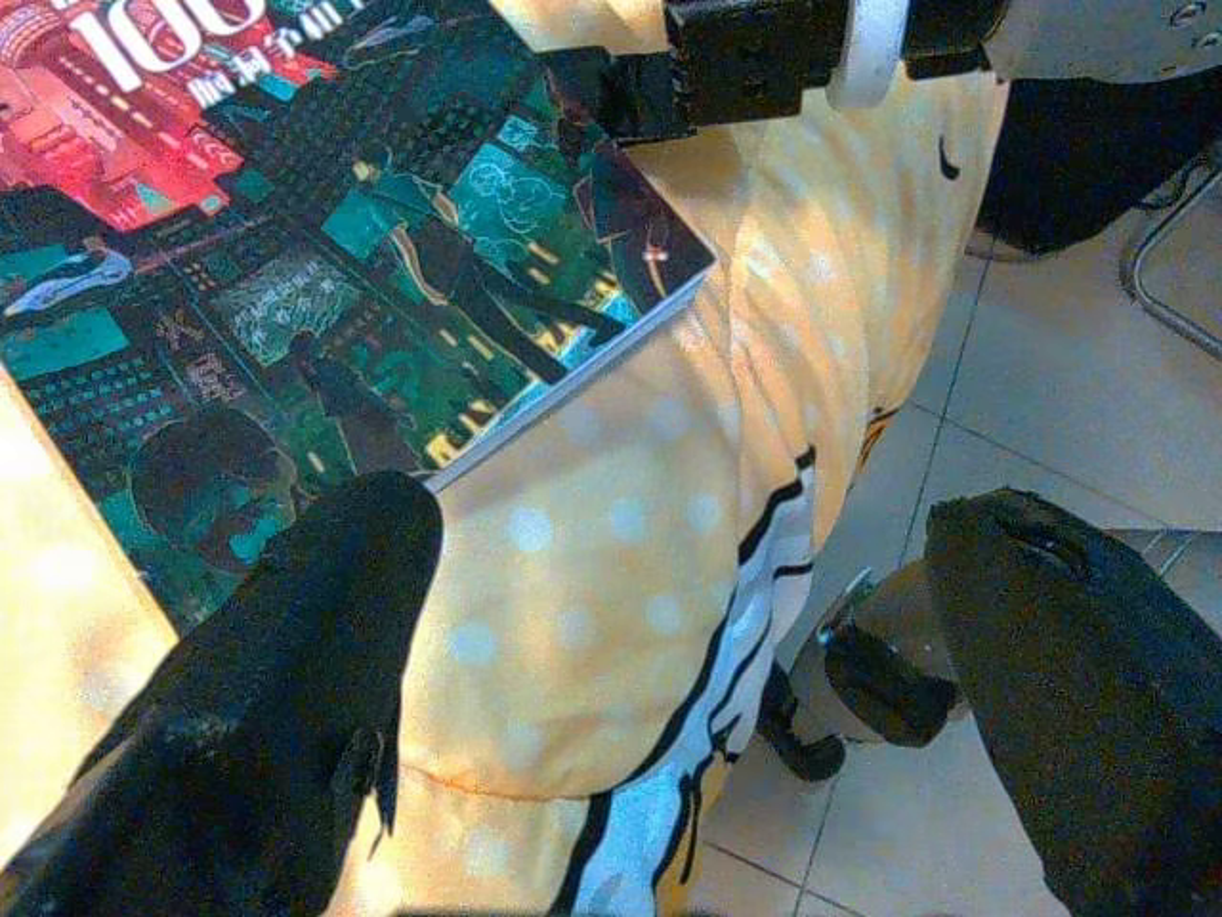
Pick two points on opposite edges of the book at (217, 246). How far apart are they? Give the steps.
True size ≈ 14.8 cm
Endpoints: (16, 378), (524, 46)
Size in pixels = sqrt((524 - 16)^2 + (378 - 46)^2) = 607 px
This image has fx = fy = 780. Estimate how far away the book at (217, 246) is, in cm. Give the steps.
Depth = focal length * true size / size in pixels = 780 * 14.8 / 607 = 19.0 cm
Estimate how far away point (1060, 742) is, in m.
0.074
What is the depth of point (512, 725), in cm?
18.1
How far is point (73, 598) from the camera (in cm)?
15.8
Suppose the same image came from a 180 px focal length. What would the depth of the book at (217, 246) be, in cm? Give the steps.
Depth = focal length * true size / size in pixels = 180 * 14.8 / 607 = 4.4 cm
